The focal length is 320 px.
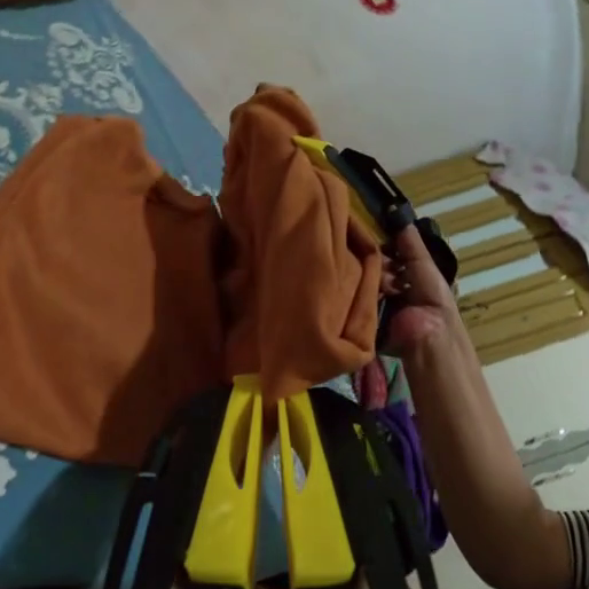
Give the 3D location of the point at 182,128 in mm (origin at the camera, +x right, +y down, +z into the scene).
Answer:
(-266, -434, 757)

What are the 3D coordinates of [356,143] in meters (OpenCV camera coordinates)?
(0.590, -1.454, 2.969)

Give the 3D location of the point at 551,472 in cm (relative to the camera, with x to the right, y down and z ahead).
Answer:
(153.2, 88.3, 131.6)

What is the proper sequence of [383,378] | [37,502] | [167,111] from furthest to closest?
[383,378] > [167,111] > [37,502]

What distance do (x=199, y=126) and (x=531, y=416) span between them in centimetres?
214.7

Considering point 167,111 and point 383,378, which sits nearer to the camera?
point 167,111

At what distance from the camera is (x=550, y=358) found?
168.6 cm

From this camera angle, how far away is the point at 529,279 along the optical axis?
212.7 cm

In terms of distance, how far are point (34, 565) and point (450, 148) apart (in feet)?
12.585

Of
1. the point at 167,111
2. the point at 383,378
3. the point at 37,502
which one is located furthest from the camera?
the point at 383,378

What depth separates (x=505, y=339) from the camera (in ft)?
6.408

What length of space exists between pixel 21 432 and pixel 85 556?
0.121 m

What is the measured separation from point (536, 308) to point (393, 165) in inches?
77.05

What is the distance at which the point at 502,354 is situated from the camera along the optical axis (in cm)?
190.6

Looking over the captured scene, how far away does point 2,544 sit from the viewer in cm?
11.5

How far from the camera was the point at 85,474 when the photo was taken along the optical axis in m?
0.210

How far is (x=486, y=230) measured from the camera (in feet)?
8.249

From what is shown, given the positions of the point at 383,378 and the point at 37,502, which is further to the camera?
the point at 383,378

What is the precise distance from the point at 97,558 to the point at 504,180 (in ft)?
11.521

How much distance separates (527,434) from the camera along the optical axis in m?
1.496

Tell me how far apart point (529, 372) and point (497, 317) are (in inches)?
18.96

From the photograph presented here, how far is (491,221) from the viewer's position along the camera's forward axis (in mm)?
2540
